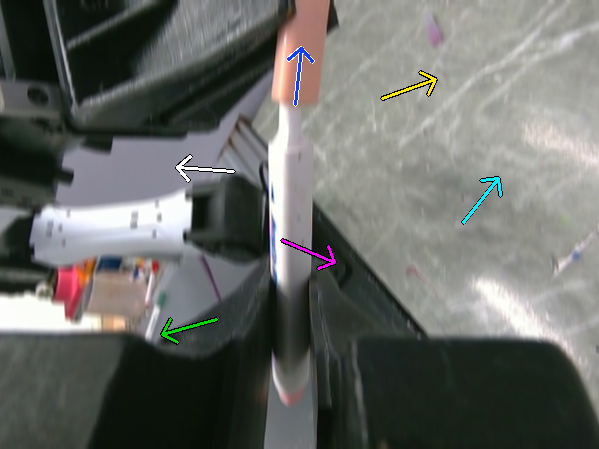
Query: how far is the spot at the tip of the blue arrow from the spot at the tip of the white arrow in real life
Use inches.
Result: I'd say 25.4 inches.
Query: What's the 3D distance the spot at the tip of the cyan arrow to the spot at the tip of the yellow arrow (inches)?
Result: Straight line: 5.3 inches.
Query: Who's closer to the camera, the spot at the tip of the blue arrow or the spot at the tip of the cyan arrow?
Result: the spot at the tip of the blue arrow
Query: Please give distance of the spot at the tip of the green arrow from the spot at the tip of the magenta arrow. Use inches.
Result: ~19.1 inches
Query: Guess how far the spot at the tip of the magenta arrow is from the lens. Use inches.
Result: Maybe 17.2 inches.
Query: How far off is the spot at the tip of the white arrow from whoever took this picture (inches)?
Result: That's 27.3 inches.
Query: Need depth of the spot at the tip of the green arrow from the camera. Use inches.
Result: The spot at the tip of the green arrow sits about 30.0 inches away.
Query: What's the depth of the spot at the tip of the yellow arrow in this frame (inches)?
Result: The spot at the tip of the yellow arrow sits about 15.3 inches away.
